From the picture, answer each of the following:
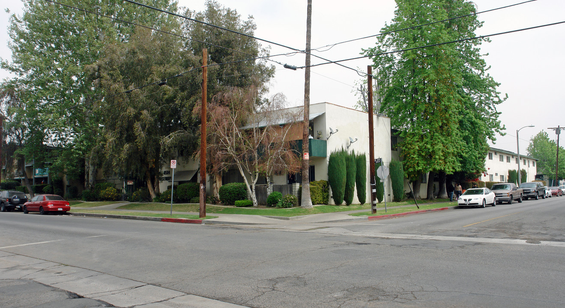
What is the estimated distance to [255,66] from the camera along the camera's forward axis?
95.2 feet

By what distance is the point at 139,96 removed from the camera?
2744 centimetres

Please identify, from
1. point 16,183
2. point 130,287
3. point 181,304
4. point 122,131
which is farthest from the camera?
point 16,183

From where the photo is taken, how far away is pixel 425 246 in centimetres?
1009

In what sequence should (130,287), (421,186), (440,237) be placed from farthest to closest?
(421,186), (440,237), (130,287)

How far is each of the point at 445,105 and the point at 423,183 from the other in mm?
10585

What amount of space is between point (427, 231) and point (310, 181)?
46.3ft

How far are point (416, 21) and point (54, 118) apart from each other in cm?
3305

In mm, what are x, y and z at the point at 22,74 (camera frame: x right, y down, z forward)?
(-24899, -7622, 36375)

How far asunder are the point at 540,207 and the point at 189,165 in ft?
86.0

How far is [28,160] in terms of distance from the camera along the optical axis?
135ft

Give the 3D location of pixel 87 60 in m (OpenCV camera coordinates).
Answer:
(-18.45, -8.80, 35.81)

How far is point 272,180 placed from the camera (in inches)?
1096

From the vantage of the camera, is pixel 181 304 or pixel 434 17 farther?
pixel 434 17

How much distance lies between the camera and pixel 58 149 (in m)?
40.1

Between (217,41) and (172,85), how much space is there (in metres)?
4.65

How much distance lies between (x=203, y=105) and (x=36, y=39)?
26143 millimetres

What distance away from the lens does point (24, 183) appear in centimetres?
5791

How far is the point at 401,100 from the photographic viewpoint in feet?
112

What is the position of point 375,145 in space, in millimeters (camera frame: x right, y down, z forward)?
(7713, -729, 31469)

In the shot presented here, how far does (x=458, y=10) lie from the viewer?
3222cm

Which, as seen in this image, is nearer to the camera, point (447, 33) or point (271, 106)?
point (271, 106)

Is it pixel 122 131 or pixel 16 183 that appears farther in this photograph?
pixel 16 183
